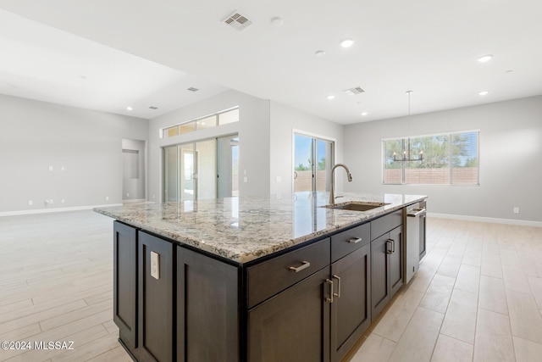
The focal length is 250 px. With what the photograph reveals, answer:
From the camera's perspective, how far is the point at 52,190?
7.18 metres

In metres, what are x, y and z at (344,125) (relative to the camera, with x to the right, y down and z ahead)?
(2.41, -1.81, 8.17)

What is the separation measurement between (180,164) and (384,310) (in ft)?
23.5

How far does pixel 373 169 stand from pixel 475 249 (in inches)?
165

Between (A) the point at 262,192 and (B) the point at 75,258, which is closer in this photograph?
(B) the point at 75,258

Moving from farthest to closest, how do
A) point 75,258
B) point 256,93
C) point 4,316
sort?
point 256,93, point 75,258, point 4,316

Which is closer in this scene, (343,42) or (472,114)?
(343,42)

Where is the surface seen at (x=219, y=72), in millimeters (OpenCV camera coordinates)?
(-829, -1753, 4012)

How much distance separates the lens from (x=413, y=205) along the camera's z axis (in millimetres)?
2504

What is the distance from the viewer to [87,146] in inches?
308

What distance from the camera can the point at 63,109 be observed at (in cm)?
738

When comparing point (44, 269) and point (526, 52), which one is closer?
point (44, 269)

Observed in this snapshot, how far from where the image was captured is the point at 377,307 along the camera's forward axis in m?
1.74

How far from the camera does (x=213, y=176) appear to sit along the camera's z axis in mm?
6746

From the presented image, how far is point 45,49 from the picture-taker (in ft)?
13.5

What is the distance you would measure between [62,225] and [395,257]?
20.9 ft

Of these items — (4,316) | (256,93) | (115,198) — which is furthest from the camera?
(115,198)

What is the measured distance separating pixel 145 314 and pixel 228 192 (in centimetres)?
507

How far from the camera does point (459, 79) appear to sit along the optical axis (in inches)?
169

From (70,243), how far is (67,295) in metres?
2.11

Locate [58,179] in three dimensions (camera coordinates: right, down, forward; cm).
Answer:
(-624, -5, 730)

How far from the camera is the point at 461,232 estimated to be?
471 cm

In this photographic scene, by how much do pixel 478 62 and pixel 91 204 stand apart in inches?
396
